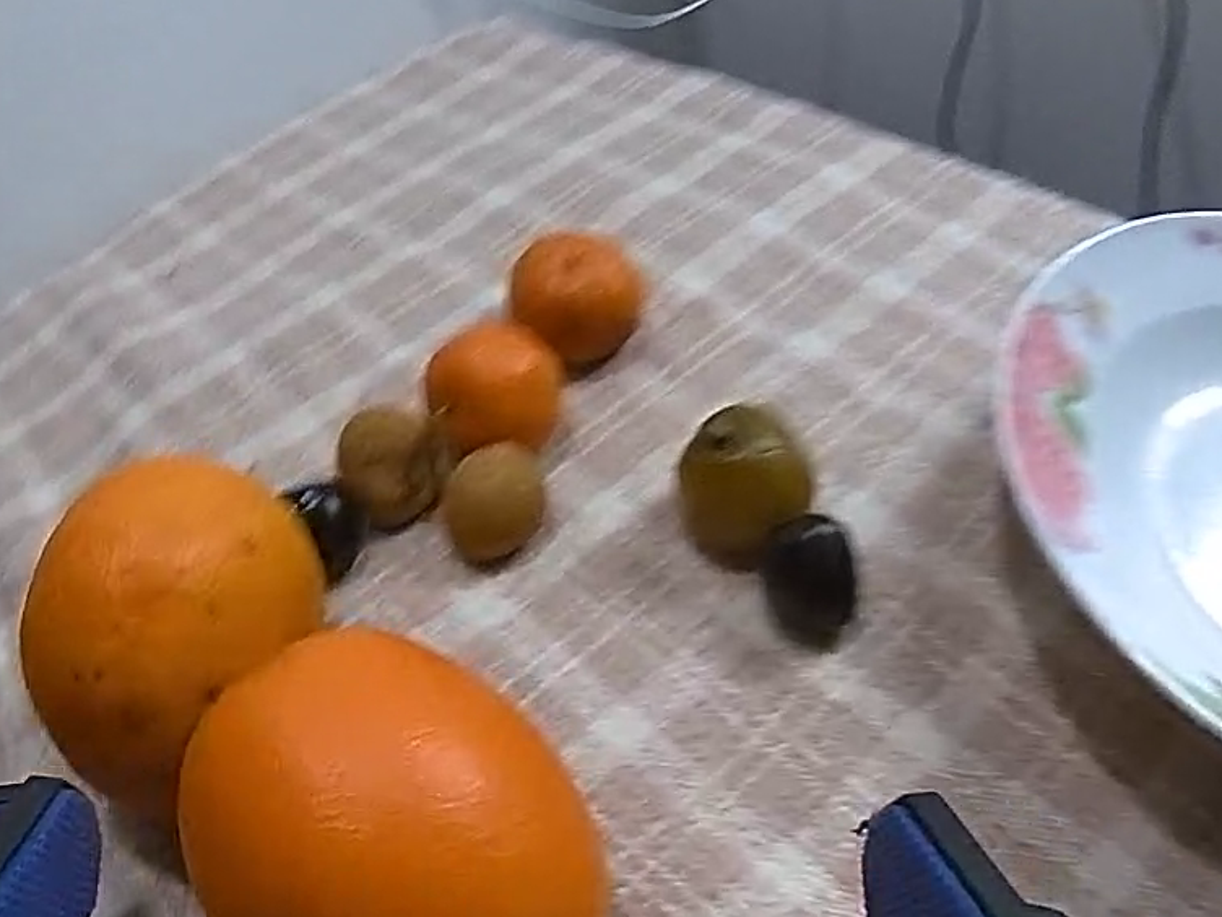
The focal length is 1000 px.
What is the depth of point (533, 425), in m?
0.253
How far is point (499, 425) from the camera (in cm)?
25.1
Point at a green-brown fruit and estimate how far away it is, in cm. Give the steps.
Pixel: (741, 480)
Edges: (688, 533), (789, 431)
Span in the image = √((789 − 688)² + (533 − 431)²) = 144 px
Physical span ≈ 3.3 cm
Distance = focal length × physical span ÷ span in the image = 1000 × 3.3 ÷ 144 = 22.9 cm
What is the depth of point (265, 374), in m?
0.317
